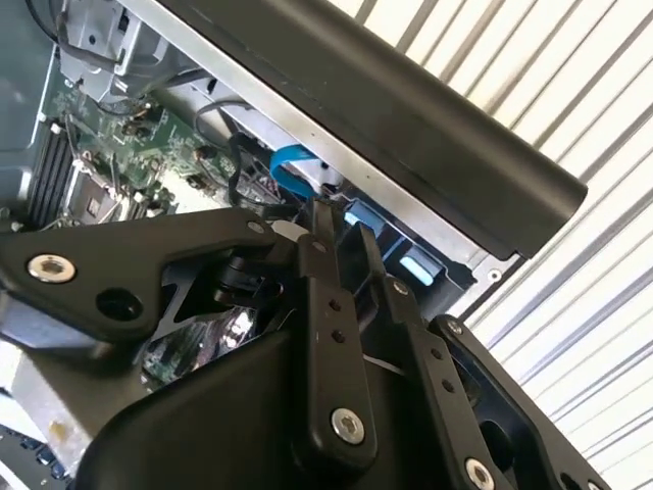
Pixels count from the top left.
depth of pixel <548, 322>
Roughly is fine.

Its depth is about 0.32 m.

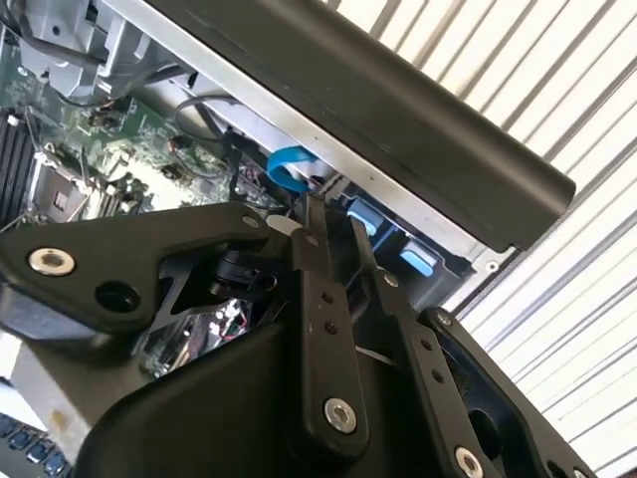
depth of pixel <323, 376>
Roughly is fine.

Its depth is about 0.07 m.

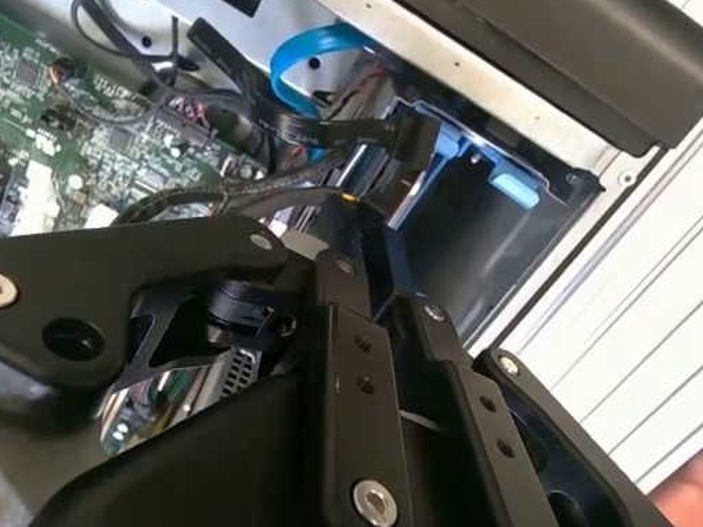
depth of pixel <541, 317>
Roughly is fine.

Its depth is about 0.38 m.

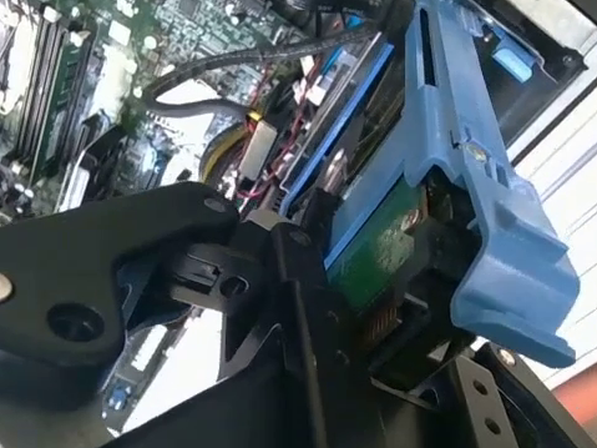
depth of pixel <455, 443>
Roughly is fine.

Its depth is about 0.08 m.

